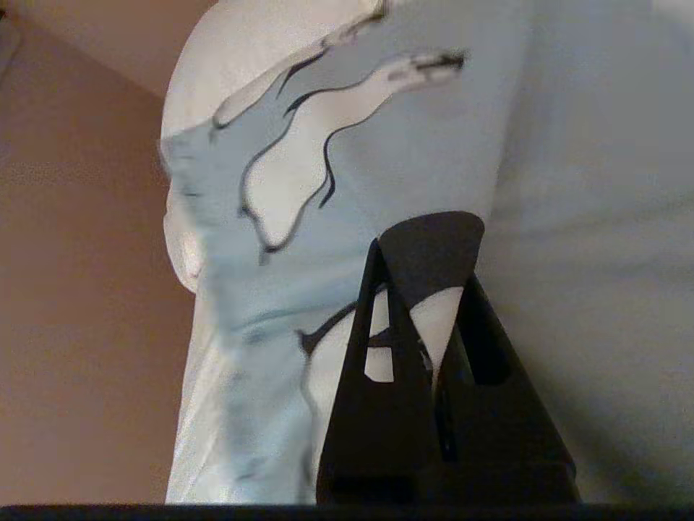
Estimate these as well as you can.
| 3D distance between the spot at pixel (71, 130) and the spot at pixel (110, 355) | 0.94 metres. |
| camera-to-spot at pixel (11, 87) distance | 1.87 metres. |
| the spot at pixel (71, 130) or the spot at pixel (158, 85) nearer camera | The spot at pixel (71, 130). |
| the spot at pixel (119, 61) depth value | 2.22 metres. |
